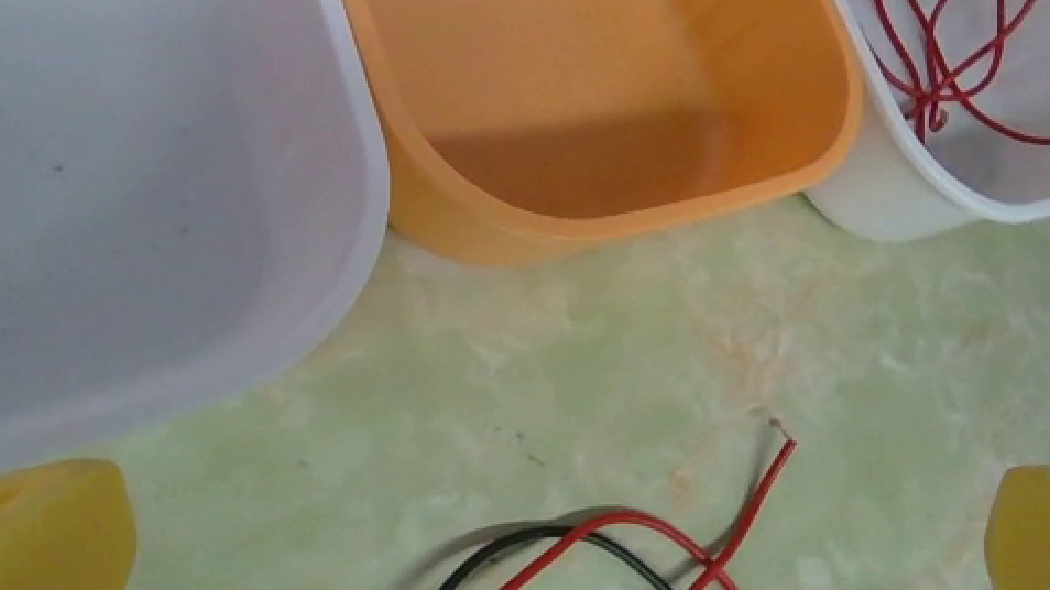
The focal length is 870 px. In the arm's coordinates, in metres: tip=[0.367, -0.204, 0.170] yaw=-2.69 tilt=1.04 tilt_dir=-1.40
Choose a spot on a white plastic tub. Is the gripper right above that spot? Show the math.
White plastic tub: at (115, 161)
Spot straight below the gripper: (305, 544)
Error right in the picture ~ -0.065 m
Error up in the picture ~ 0.093 m
Picture right, in the arm's axes = (cos(yaw), sin(yaw)) = (cos(-2.69), sin(-2.69)) = (-0.900, -0.436)
Picture up, in the arm's axes = (-sin(yaw), cos(yaw)) = (0.436, -0.900)
Move = error right * picture right + error up * picture up = -0.065 * (-0.900, -0.436) + 0.093 * (0.436, -0.900) = (0.099, -0.055) m
Target = tip + move = (0.367, -0.204) + (0.099, -0.055) = (0.466, -0.259) m
Length of the move = sqrt(0.099**2 + (-0.055)**2) = 0.113 m
Lined up (within 0.02 m)? 0.113 >= 0.02, so no
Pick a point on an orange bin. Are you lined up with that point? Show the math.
Orange bin: at (604, 47)
Spot straight below the gripper: (305, 544)
Error right in the picture ~ 0.083 m
Error up in the picture ~ 0.174 m
Picture right, in the arm's axes = (cos(yaw), sin(yaw)) = (cos(-2.69), sin(-2.69)) = (-0.900, -0.436)
Picture up, in the arm's axes = (-sin(yaw), cos(yaw)) = (0.436, -0.900)
Move = error right * picture right + error up * picture up = 0.083 * (-0.900, -0.436) + 0.174 * (0.436, -0.900) = (0.001, -0.193) m
Target = tip + move = (0.367, -0.204) + (0.001, -0.193) = (0.368, -0.397) m
Length of the move = sqrt(0.001**2 + (-0.193)**2) = 0.193 m
Lined up (within 0.02 m)? 0.193 >= 0.02, so no
